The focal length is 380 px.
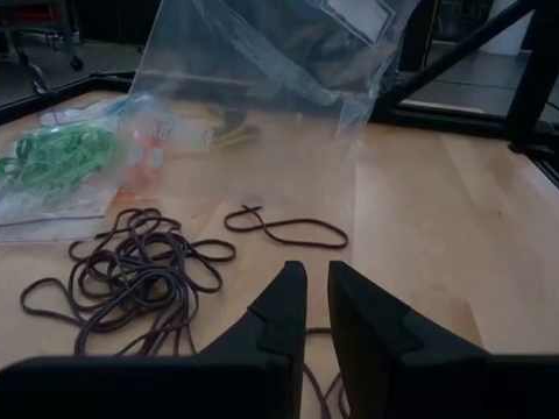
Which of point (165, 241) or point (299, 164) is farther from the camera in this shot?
point (299, 164)

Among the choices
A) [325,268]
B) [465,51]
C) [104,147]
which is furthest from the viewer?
[465,51]

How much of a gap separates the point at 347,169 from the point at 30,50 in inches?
191.08

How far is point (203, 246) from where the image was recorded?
30.8cm

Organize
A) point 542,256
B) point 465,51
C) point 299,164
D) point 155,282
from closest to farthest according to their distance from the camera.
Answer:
point 155,282
point 542,256
point 299,164
point 465,51

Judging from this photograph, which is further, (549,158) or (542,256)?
(549,158)

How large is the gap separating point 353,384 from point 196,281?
204 millimetres

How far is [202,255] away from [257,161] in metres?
0.197

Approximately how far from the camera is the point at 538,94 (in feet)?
1.795

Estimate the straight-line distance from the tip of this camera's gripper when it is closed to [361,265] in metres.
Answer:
0.199

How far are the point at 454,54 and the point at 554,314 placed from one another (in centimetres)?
42.8

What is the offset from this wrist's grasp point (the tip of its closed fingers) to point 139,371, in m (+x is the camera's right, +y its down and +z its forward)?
(-0.025, -0.005, -0.074)

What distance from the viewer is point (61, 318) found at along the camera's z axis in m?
0.235

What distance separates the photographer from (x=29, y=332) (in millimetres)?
225

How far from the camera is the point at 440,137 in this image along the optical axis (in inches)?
22.82

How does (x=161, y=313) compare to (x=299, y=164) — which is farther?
(x=299, y=164)

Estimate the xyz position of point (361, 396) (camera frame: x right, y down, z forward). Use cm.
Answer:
(1.7, 3.9, 7.7)

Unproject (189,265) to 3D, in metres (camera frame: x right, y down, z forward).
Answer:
(-0.068, 0.043, 0.285)

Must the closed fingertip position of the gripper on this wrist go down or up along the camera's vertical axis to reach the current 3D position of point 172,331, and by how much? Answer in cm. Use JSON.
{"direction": "down", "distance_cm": 5.5}

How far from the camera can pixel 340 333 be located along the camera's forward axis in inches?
3.59

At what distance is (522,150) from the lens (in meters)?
0.550

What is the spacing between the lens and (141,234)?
30.7 centimetres

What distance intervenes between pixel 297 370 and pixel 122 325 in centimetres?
19.6

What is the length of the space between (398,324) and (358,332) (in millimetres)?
12

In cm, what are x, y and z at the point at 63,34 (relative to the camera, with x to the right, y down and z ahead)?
(-210.1, -170.5, 368.8)

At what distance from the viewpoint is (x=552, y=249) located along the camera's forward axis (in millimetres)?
336

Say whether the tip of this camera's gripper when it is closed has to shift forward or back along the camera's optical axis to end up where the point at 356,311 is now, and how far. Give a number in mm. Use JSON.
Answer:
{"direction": "back", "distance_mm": 31}
